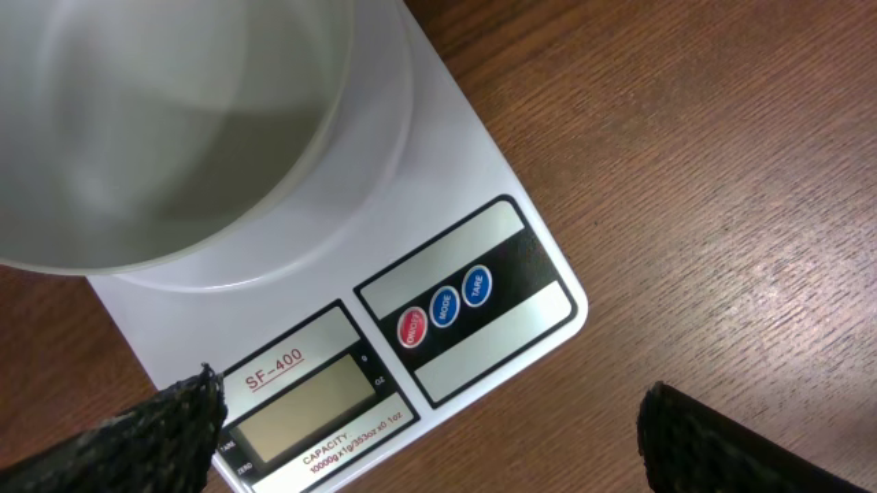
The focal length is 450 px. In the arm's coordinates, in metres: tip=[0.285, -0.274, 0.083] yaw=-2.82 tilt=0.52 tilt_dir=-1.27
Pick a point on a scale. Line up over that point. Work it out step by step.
Scale: at (373, 303)
Spot straight below the gripper: (433, 348)
Offset right in the picture ≈ -0.023 m
Offset up in the picture ≈ 0.017 m
Picture right, in the arm's axes = (cos(yaw), sin(yaw)) = (cos(-2.82), sin(-2.82)) = (-0.949, -0.316)
Picture up, in the arm's axes = (-sin(yaw), cos(yaw)) = (0.316, -0.949)
Move = offset right × picture right + offset up × picture up = -0.023 × (-0.949, -0.316) + 0.017 × (0.316, -0.949) = (0.027, -0.009) m
Goal = tip + move = (0.285, -0.274) + (0.027, -0.009) = (0.312, -0.283) m
Length of the move = √(0.027² + (-0.009)²) = 0.028 m
Lined up already (within 0.02 m)? 0.028 ≥ 0.02, so no
